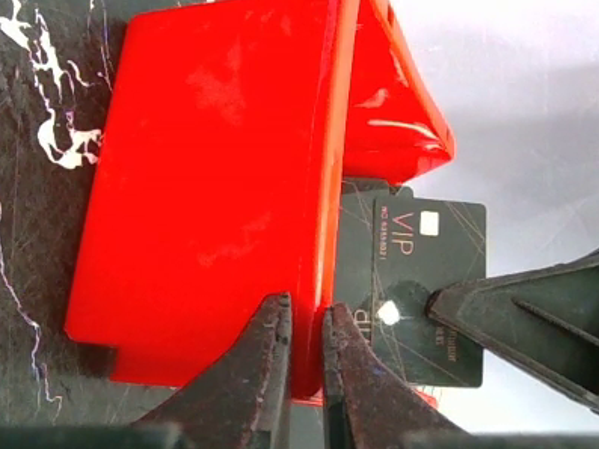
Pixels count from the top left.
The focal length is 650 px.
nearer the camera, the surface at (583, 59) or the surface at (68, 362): surface at (68, 362)
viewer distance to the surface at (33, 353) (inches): 6.8
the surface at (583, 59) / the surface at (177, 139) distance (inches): 11.8
